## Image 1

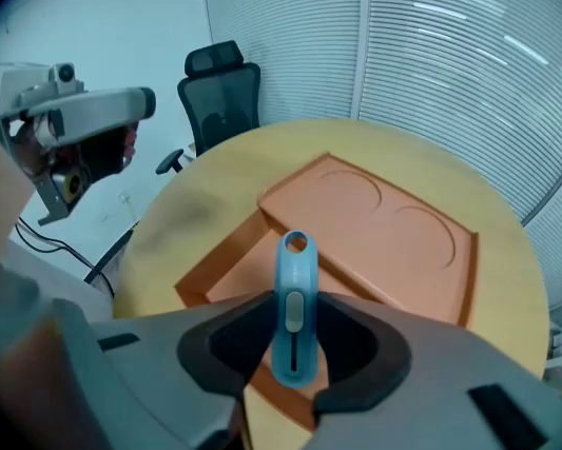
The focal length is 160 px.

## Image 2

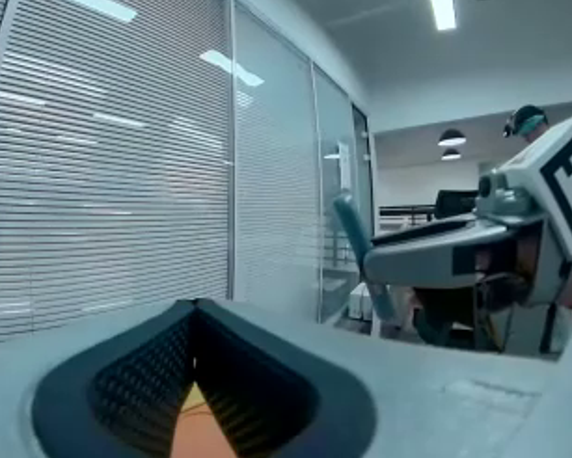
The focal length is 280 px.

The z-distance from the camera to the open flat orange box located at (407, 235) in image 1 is 13.7 cm.
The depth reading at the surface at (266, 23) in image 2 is 167.8 cm.
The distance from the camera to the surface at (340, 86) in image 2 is 295.4 cm.
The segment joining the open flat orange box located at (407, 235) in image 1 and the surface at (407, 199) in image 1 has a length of 5.9 cm.
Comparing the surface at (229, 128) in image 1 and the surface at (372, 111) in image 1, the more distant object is the surface at (229, 128) in image 1.
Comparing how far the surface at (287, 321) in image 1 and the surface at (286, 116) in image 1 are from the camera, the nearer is the surface at (287, 321) in image 1.
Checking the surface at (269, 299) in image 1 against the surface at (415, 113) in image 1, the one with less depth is the surface at (269, 299) in image 1.
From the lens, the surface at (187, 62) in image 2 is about 109.3 cm away.
